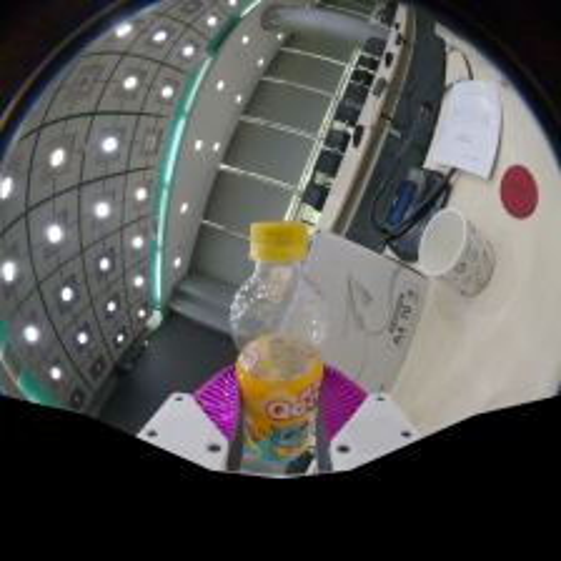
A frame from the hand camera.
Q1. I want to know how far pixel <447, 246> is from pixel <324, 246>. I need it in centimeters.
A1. 18.9 cm

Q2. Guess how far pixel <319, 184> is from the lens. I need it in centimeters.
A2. 421.7 cm

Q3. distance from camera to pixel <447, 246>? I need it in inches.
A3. 9.8 in

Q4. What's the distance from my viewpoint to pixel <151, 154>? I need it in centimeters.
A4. 211.6 cm

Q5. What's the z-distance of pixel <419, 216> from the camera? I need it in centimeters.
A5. 35.4 cm

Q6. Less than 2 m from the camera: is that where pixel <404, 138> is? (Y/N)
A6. Y

